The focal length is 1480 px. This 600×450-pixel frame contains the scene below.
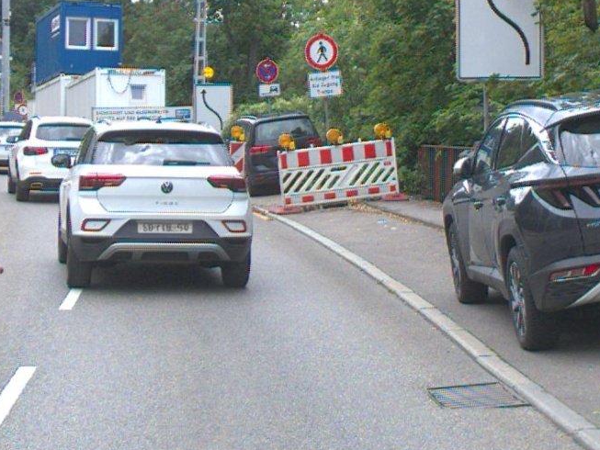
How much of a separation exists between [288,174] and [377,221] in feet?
31.3

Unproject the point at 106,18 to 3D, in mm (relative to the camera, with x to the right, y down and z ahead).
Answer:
(-7723, -7840, 58696)

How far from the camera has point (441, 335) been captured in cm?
1132

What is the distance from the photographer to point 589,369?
9.50m

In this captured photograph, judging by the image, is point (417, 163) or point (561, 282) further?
point (417, 163)

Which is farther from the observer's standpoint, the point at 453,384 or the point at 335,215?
the point at 335,215

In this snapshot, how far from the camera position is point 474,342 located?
10767 mm

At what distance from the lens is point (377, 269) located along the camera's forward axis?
52.9 ft

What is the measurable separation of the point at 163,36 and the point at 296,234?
37922 millimetres

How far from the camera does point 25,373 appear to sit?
30.8ft

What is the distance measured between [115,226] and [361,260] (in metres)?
4.74

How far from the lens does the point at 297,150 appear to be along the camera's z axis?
26285 millimetres

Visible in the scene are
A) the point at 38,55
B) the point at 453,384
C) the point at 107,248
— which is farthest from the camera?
the point at 38,55

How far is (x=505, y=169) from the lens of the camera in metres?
11.3

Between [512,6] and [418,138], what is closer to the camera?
[512,6]

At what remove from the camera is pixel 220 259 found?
13556 millimetres

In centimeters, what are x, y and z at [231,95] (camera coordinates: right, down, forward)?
(-227, -409, 4880)

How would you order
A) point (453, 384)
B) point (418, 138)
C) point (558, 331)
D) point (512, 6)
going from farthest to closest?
point (418, 138) → point (512, 6) → point (558, 331) → point (453, 384)

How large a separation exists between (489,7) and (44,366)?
496 inches

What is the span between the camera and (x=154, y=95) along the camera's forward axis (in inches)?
2036

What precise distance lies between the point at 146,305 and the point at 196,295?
0.83 m

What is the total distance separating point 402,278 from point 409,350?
4.63m

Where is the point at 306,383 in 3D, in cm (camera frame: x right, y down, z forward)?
(4, 93, 922)
